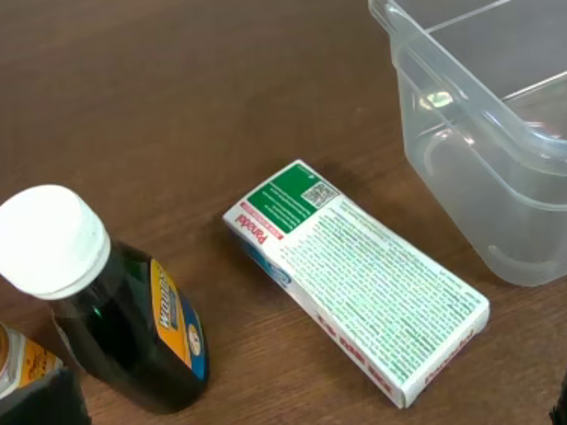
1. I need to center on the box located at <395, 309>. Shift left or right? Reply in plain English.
To line up with the box located at <395, 309>, the gripper must shift right.
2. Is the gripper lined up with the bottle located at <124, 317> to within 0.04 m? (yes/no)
no
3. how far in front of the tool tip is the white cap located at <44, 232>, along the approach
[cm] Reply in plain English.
The remaining forward travel before the fingers are even with the white cap located at <44, 232> is 5.1 cm.
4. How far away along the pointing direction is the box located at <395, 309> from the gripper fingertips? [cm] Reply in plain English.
In the gripper's forward direction, the gap from the tips to the box located at <395, 309> measures 9.1 cm.
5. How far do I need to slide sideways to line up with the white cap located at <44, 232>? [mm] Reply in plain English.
To line the gripper up with the white cap located at <44, 232>, it needs to move 79 mm to the left.
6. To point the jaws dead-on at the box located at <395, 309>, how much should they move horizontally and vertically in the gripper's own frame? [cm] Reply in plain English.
Aligning the claw with the box located at <395, 309> in the end effector's frame takes 2.8 cm to the right and 4.8 cm down.
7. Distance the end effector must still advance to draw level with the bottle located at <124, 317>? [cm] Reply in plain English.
Looking down the gripper's axis, the fingertips are behind the bottle located at <124, 317> by 6.0 cm.
